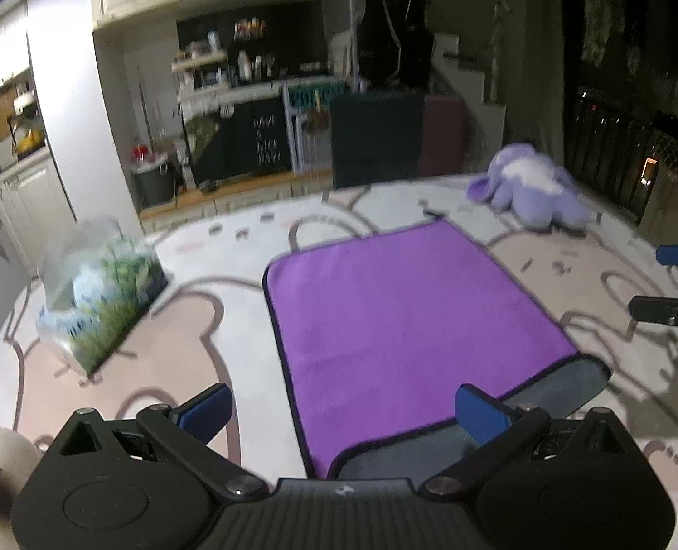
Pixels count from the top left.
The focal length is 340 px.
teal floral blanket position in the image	Not found.
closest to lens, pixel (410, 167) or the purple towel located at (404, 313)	purple towel located at (404, 313)
